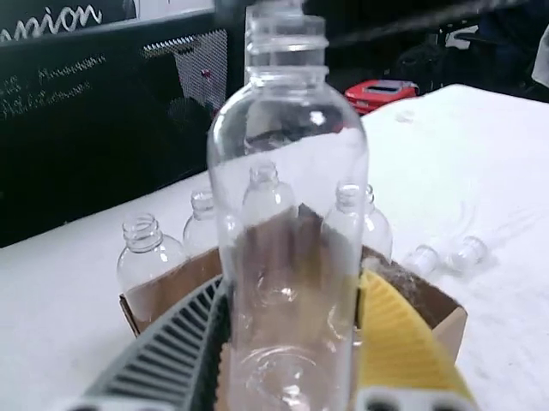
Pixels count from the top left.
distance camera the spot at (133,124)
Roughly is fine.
approximately 55 cm
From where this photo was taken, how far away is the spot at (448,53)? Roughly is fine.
approximately 160 cm
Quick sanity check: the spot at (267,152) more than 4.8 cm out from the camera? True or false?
true
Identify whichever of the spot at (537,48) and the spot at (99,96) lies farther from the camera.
the spot at (537,48)
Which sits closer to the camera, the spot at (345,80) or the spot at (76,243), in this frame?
the spot at (76,243)
